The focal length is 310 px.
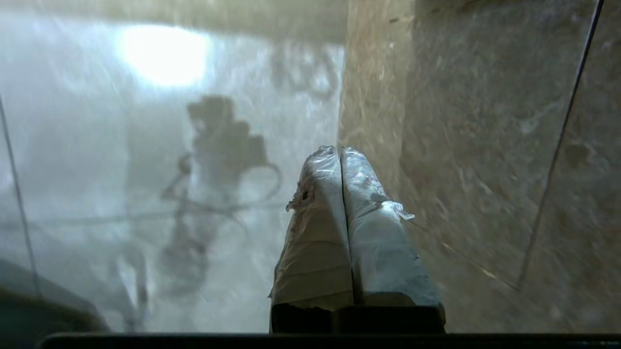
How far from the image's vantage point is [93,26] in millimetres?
445

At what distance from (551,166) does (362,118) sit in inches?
12.42

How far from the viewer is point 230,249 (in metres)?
0.610

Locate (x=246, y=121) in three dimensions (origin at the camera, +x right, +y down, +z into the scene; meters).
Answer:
(-0.117, -0.094, 0.556)

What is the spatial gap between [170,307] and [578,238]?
634 mm

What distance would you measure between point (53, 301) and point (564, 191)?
729 mm

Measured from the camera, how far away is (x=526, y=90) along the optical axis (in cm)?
28.6

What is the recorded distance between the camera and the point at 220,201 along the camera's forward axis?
578mm

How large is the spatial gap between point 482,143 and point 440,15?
0.165 metres

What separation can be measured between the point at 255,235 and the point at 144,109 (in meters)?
0.298

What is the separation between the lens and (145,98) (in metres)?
0.492

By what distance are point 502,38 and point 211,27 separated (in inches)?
16.16

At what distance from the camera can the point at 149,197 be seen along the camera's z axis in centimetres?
53.3

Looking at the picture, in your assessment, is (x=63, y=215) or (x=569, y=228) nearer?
(x=569, y=228)

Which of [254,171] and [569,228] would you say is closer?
[569,228]

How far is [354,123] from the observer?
0.572 metres

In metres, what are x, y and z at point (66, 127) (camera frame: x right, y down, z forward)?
(-0.368, -0.071, 0.466)

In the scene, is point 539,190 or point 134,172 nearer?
point 539,190

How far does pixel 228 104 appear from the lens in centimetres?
53.8

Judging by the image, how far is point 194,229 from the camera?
57.5 centimetres

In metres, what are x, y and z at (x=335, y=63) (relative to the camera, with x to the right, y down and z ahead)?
(0.043, -0.208, 0.587)
